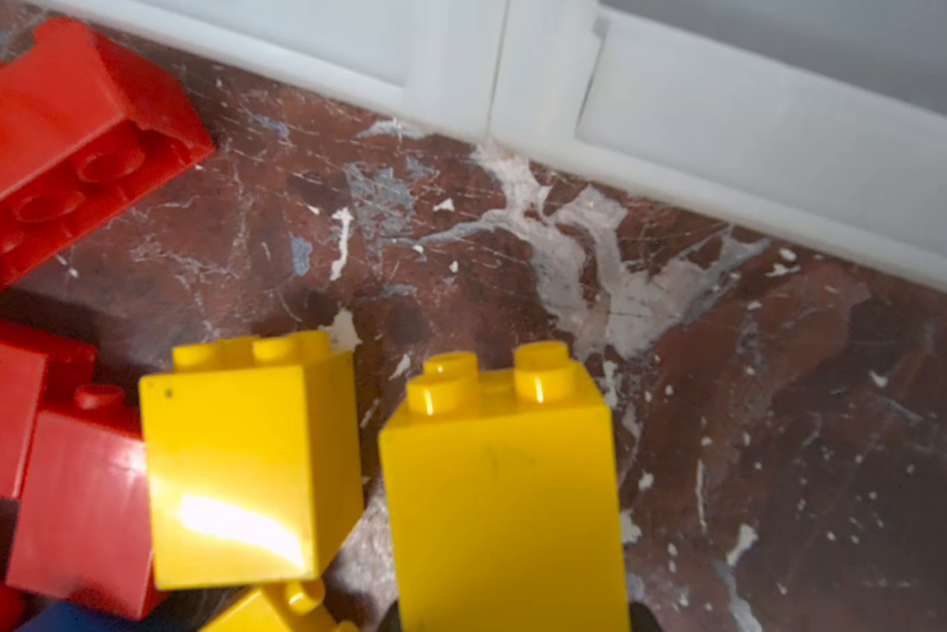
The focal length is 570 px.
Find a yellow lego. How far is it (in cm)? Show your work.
Position in the image: (495, 446)
Opposite edges: (392, 537), (619, 511)
Apparent span = sqrt((619 - 392)**2 + (537 - 511)**2) = 228 px
Real span ~ 3.2 cm
Distance from the camera = focal length * real span / apparent span = 570 * 3.2 / 228 = 8.0 cm
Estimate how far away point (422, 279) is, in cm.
13.8
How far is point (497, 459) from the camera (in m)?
0.08
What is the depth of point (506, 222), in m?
0.14
